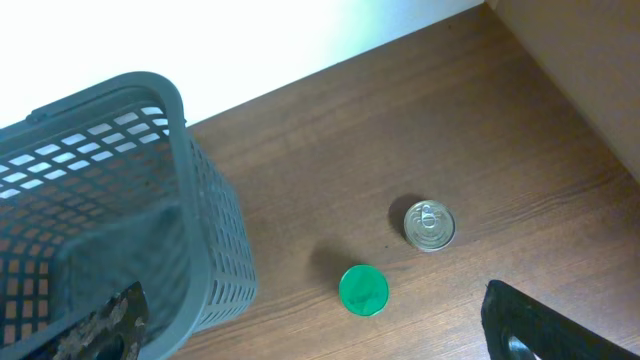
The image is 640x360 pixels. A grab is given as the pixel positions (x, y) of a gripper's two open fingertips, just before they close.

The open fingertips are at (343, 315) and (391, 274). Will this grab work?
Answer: Yes

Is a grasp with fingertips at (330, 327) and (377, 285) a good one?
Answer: No

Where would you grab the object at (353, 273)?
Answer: [[340, 310], [387, 271]]

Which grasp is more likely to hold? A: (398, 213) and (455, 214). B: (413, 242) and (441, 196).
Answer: A

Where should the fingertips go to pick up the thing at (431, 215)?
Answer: [[402, 213], [453, 245]]

